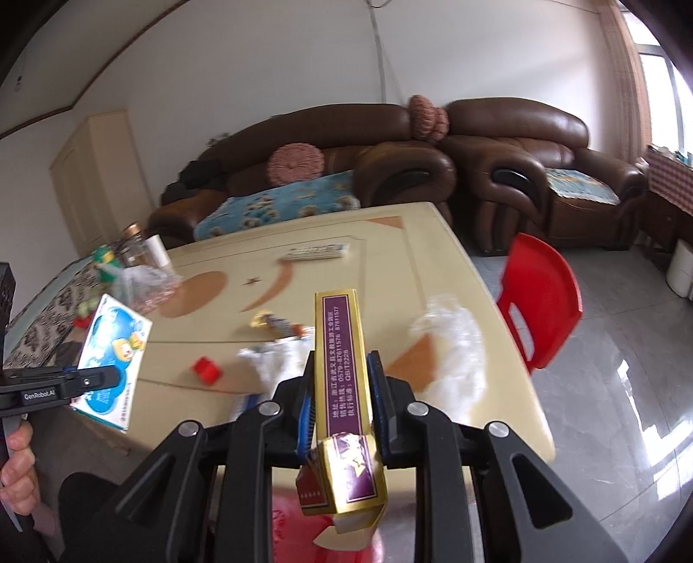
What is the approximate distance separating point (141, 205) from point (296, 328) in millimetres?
2945

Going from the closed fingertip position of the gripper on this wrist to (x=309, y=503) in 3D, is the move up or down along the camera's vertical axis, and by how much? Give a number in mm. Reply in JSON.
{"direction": "down", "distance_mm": 27}

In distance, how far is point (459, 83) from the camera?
4.637 feet

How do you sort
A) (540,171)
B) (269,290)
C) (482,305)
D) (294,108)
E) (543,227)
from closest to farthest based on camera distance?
(482,305), (269,290), (540,171), (543,227), (294,108)

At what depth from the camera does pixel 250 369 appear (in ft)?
1.198

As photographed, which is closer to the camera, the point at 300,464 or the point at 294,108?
the point at 300,464

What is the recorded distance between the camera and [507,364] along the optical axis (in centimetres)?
28.6

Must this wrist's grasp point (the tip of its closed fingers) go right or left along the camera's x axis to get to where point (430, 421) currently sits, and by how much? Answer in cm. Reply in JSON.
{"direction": "right", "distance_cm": 2.6}

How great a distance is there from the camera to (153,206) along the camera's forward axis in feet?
7.547

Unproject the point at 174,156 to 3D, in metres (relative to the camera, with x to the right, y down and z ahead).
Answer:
(-1.619, -1.307, 1.940)

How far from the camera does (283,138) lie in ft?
5.222

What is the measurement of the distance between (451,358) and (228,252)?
0.733m

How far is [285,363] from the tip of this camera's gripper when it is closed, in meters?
0.170

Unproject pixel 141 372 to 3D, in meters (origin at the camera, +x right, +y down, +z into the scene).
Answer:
(-0.389, 0.154, 0.389)

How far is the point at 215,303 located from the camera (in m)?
0.538

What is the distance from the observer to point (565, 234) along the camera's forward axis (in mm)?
1079

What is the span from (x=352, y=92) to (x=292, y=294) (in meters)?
1.862

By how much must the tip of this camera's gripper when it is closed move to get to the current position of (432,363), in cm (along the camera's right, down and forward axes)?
(11.2, 5.4, 19.0)

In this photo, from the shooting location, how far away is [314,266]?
1.906 ft

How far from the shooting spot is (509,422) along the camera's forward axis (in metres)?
0.224

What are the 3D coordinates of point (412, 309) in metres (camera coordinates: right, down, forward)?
(0.110, 0.026, 0.411)

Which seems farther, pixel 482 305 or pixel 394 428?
pixel 482 305

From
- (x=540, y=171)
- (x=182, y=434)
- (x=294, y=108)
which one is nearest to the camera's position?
(x=182, y=434)

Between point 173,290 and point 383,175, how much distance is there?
98.0cm

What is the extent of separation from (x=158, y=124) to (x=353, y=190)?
7.335ft

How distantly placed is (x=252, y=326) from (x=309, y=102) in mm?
1933

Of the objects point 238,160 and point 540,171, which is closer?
point 540,171
